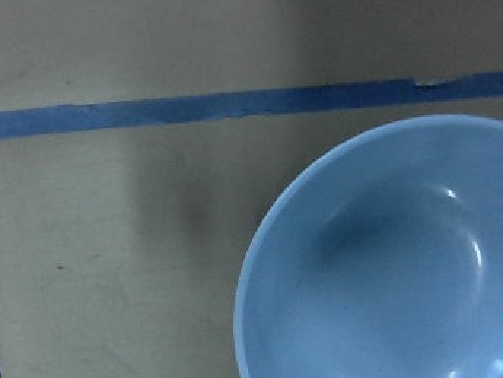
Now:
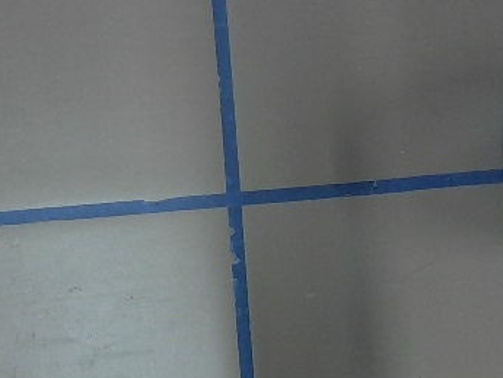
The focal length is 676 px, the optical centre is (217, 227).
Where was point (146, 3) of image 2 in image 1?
out of view
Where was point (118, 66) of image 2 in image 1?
out of view
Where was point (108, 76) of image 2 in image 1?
out of view
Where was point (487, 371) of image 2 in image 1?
out of view
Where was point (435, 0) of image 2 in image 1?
out of view
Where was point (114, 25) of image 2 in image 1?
out of view
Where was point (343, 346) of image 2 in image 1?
out of view
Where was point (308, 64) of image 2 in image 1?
out of view
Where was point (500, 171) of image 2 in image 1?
out of view
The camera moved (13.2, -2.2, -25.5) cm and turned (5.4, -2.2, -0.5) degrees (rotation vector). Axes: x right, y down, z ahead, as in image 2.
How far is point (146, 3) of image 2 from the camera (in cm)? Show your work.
In image 1: out of view, so can't triangulate
Depth by eye ≈ 47.3 cm
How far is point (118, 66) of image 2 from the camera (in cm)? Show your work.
In image 1: out of view, so can't triangulate
Depth by eye ≈ 47.8 cm
